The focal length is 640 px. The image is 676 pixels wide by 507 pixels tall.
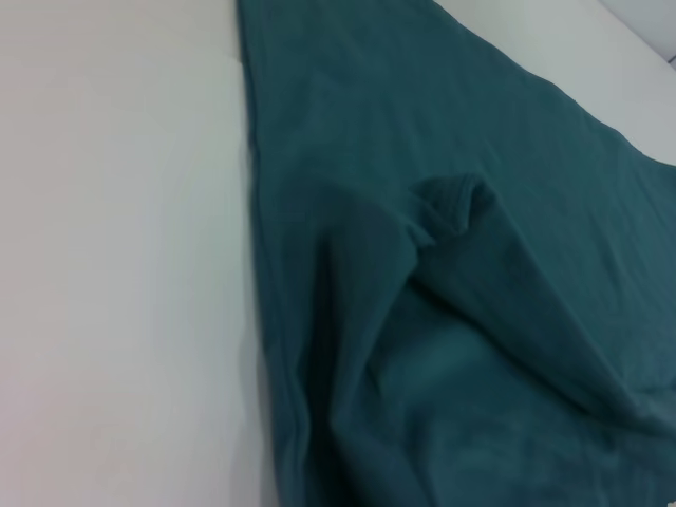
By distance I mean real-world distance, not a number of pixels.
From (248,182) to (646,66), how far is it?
2.680 feet

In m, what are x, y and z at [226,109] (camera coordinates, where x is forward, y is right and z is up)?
(0.282, -0.045, 0.065)

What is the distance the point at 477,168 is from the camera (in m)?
0.399

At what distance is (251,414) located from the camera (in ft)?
0.675

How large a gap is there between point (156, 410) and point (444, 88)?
1.039 ft

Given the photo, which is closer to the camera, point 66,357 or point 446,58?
point 66,357

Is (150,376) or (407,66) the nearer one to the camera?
(150,376)

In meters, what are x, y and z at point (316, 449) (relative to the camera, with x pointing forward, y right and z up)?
(0.211, -0.005, -0.063)

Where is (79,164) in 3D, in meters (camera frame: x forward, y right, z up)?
(0.217, -0.084, 0.031)

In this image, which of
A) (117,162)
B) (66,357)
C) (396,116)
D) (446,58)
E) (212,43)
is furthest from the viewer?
(446,58)

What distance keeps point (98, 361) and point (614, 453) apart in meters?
0.248

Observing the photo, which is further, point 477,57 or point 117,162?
point 477,57

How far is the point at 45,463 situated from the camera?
16.1 cm

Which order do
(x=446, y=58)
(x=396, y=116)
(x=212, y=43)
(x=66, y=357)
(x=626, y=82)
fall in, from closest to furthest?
1. (x=66, y=357)
2. (x=212, y=43)
3. (x=396, y=116)
4. (x=446, y=58)
5. (x=626, y=82)

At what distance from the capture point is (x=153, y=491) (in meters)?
0.174

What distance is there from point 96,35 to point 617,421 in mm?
296

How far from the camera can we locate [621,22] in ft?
3.082

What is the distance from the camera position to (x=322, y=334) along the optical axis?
0.239 metres

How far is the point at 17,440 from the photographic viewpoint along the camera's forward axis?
0.525 ft

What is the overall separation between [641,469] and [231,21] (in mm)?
301

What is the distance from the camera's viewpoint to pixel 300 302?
0.241 m

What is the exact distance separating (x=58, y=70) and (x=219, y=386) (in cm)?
12.9

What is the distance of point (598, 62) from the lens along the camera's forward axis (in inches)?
28.66
